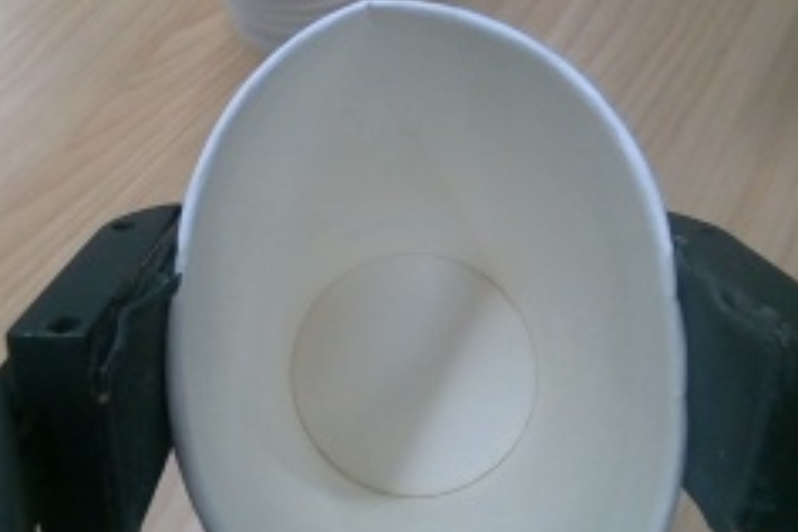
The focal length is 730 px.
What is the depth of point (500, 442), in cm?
13.1
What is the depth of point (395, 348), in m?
0.141
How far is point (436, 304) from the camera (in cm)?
14.2
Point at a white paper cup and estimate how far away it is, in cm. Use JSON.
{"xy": [425, 348], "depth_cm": 14.0}
